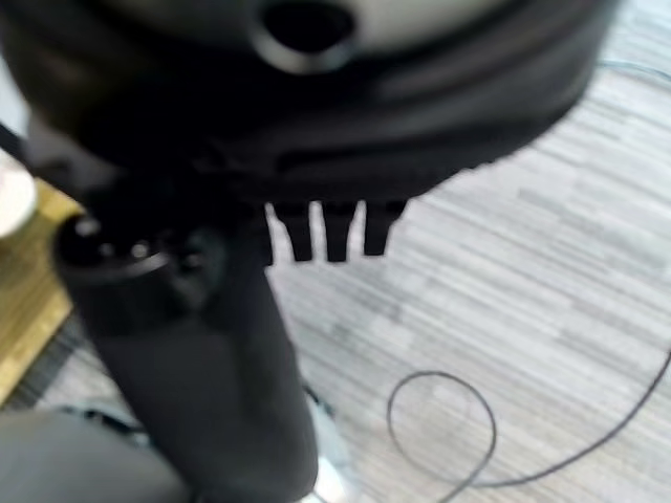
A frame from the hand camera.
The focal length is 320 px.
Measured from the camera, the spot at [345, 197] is 65 mm away.
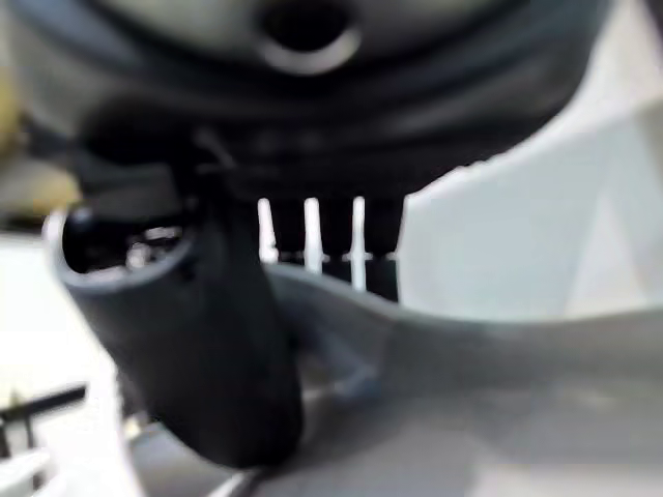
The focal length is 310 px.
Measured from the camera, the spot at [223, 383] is 64 mm away.
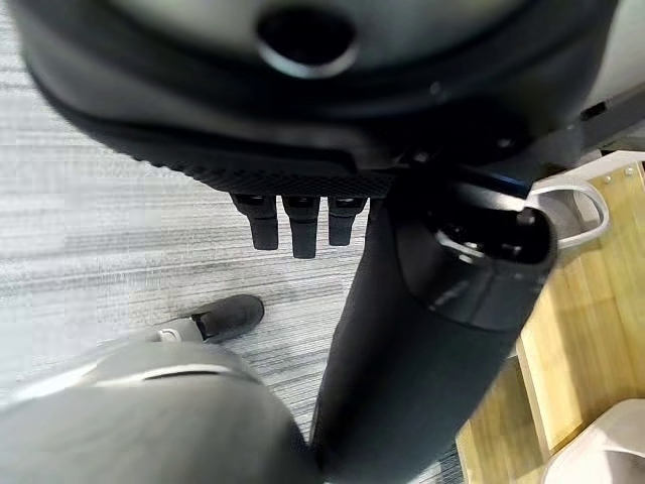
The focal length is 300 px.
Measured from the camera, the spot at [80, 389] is 113 mm away.
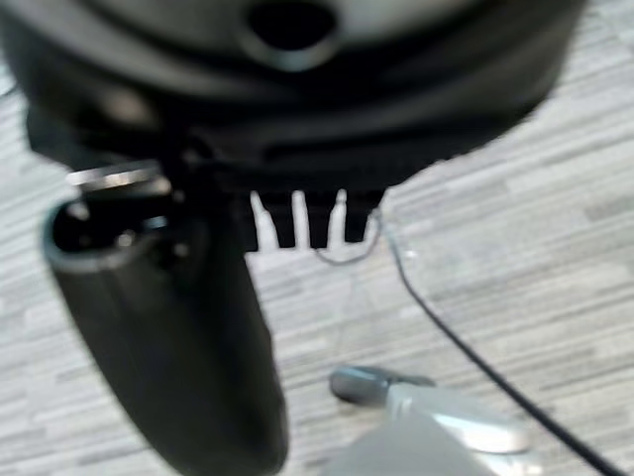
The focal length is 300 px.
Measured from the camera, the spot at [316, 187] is 69 mm away.
